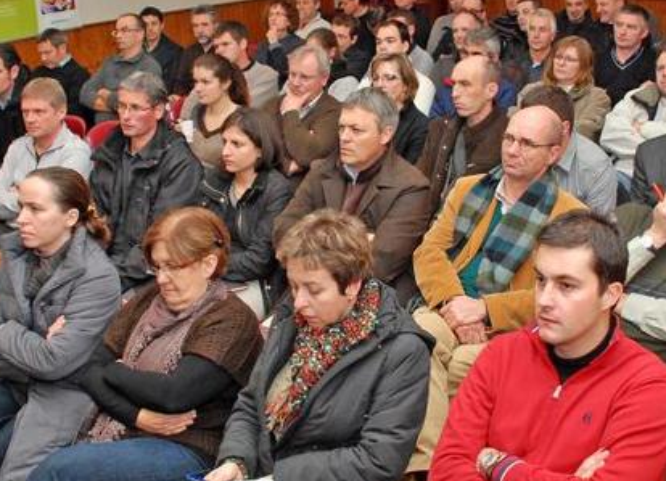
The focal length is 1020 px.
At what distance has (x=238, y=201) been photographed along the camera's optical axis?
4091mm

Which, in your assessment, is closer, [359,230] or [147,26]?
[359,230]

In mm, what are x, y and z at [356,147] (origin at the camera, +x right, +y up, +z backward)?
(86, 346, -3790)

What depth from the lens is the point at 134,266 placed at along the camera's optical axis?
404cm

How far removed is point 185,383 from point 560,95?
2086 mm

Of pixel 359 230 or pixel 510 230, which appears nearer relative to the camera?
pixel 359 230

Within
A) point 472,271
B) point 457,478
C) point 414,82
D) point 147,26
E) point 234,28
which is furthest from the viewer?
point 147,26

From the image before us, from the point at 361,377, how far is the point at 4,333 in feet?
3.94

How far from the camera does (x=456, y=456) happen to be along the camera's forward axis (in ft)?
7.64

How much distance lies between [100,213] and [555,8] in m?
9.14

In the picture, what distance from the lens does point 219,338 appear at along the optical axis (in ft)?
9.11

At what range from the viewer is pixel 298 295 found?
258 cm

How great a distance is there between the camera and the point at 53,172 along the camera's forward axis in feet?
10.4

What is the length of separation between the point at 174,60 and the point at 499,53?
2.85m

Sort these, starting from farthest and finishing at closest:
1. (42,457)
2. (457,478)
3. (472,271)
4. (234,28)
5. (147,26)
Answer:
(147,26) → (234,28) → (472,271) → (42,457) → (457,478)

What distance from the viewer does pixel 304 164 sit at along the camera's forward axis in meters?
4.88

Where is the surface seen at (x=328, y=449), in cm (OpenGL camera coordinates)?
(-1, -52, -253)

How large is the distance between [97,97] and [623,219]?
436cm

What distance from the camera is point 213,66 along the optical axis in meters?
5.00

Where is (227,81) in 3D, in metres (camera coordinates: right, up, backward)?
(-0.52, 0.79, -5.03)

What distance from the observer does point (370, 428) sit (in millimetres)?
2450

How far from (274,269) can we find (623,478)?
2.08 metres
